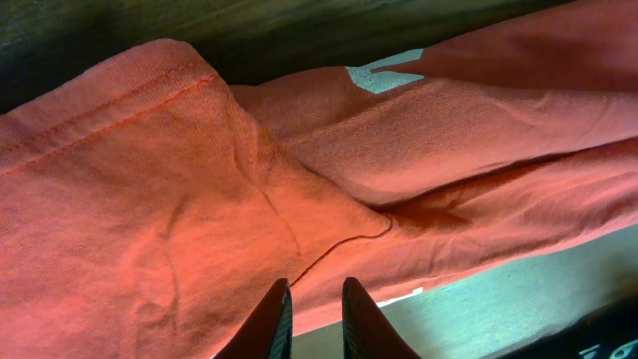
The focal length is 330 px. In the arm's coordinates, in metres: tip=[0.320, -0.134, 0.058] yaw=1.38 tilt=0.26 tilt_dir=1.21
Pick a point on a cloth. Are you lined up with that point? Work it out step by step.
Cloth: pixel (184, 217)
Spot straight below the gripper: (291, 215)
Offset right in the picture ≈ -0.040 m
Offset up in the picture ≈ 0.005 m
Picture right, in the arm's axes = (cos(yaw), sin(yaw)) = (cos(1.38), sin(1.38)) = (0.190, 0.982)
Picture up, in the arm's axes = (-sin(yaw), cos(yaw)) = (-0.982, 0.190)
Move = offset right * picture right + offset up * picture up = -0.040 * (0.190, 0.982) + 0.005 * (-0.982, 0.190) = (-0.013, -0.038) m
Goal = tip + move = (0.320, -0.134) + (-0.013, -0.038) = (0.307, -0.172) m
Length of the move = sqrt((-0.013)^2 + (-0.038)^2) = 0.040 m
Lined up (within 0.02 m)? 0.040 >= 0.02, so no
